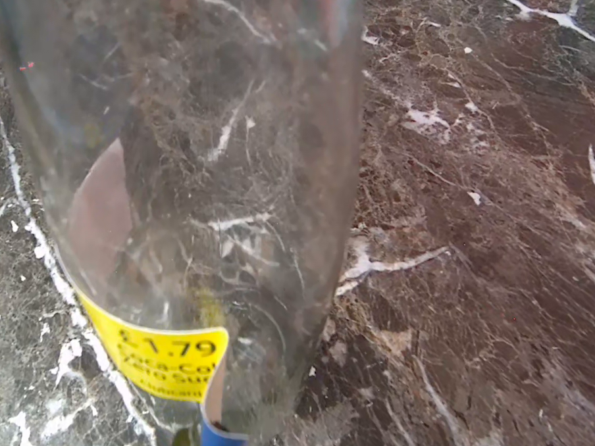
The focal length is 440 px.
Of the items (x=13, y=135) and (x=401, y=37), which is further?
(x=401, y=37)

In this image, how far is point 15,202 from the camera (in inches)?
9.97

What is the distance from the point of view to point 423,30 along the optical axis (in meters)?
0.374

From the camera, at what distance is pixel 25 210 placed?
251mm

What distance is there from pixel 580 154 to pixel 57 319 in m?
0.320

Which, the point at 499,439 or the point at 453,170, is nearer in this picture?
the point at 499,439

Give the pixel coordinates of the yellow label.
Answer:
(164, 356)

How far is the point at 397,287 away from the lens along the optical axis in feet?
0.822

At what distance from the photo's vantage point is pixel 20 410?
0.193 m

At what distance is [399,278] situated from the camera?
25.4 cm

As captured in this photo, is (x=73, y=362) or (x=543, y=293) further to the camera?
(x=543, y=293)

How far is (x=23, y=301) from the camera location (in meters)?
0.220

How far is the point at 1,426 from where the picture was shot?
18.8 cm

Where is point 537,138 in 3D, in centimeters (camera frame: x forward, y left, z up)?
(31.7, -14.4, 5.1)

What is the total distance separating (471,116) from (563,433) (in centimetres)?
18.0

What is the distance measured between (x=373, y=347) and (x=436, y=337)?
0.101ft

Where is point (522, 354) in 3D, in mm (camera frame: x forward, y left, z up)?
(239, -100, -56)

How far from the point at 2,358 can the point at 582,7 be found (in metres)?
0.475
